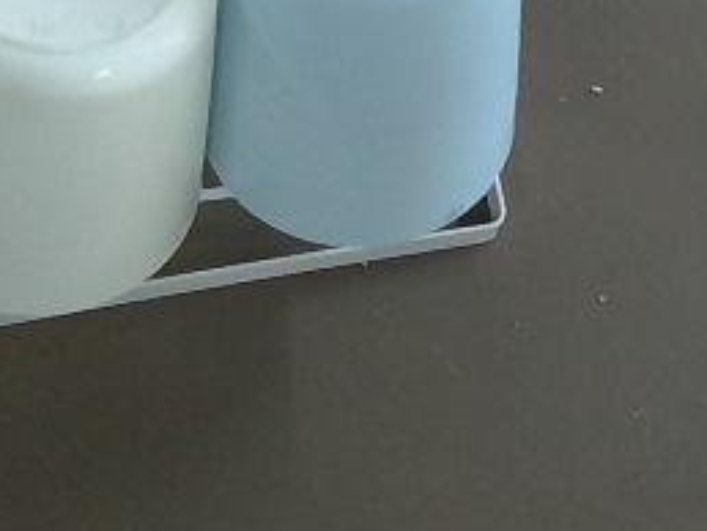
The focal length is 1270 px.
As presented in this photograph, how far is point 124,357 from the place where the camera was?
36.6 cm

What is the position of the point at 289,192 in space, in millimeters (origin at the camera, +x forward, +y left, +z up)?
(276, 14, 16)

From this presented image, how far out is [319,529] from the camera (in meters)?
0.36

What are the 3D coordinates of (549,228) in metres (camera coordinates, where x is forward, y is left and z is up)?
(0.384, -0.060, 0.011)

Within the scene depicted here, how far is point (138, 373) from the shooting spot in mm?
365

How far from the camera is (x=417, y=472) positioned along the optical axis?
0.36 m

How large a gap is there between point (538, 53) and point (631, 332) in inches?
3.70

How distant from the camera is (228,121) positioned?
26.6cm

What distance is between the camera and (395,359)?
0.37 m

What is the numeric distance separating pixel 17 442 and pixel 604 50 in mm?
211

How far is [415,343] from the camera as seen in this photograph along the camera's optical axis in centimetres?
37.2

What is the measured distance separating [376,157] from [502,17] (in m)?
0.04

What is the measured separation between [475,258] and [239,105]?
138 mm

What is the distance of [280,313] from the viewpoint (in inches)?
14.65

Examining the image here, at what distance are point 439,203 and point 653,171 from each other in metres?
0.14

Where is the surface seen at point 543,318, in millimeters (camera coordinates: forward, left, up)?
(376, -56, -16)

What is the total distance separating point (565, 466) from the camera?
0.36 m

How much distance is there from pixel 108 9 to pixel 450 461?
18.6 centimetres
